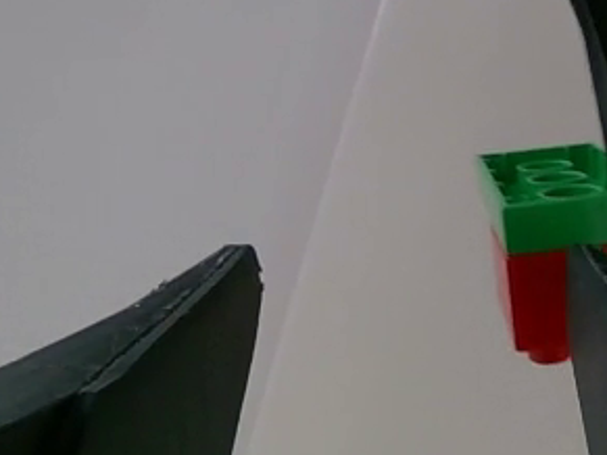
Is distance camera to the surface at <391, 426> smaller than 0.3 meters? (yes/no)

no

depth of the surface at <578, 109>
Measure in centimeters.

53.4 centimeters

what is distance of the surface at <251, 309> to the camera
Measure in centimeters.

15.0 centimeters

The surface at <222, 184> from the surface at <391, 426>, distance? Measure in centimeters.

21.9 centimeters

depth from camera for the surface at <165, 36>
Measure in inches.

24.4 inches

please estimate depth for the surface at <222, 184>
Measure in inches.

24.3 inches

